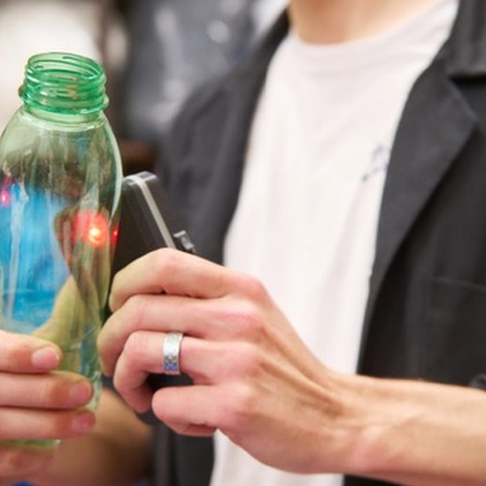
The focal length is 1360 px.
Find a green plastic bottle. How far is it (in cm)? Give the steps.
Position in the image: (55, 212)
Edges: (50, 443), (60, 52)
Apparent size = √((60 − 50)² + (443 − 52)²) = 391 px
Actual size ≈ 17.8 cm
Distance = focal length × actual size ÷ apparent size = 1360 × 17.8 ÷ 391 = 61.9 cm
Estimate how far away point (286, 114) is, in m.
0.897
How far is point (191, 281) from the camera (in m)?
0.614
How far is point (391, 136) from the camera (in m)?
0.820
